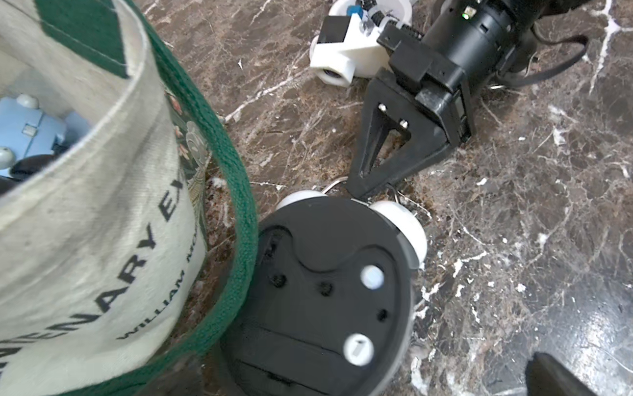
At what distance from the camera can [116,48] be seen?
14.0 cm

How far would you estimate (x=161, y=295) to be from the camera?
0.171m

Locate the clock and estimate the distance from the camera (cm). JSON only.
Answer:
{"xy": [319, 299], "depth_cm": 14.8}

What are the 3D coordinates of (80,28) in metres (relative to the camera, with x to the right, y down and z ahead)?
(-0.090, -0.062, 0.141)

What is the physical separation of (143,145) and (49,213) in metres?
0.033

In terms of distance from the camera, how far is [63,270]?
115 millimetres

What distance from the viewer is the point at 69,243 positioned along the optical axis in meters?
0.111

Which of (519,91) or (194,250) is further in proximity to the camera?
(519,91)

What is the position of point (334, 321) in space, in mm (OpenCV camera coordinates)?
(9, 49, 142)

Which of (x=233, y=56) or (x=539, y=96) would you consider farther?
(x=233, y=56)

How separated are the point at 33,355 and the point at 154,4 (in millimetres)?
489

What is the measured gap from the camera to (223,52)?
16.16 inches

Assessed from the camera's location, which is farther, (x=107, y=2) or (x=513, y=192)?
(x=513, y=192)

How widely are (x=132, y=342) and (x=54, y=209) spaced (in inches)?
4.09

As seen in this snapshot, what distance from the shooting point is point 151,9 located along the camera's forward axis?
492 mm

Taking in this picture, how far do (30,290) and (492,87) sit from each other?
1.118ft

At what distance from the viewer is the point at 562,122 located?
0.263 m

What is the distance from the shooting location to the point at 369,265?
5.63 inches
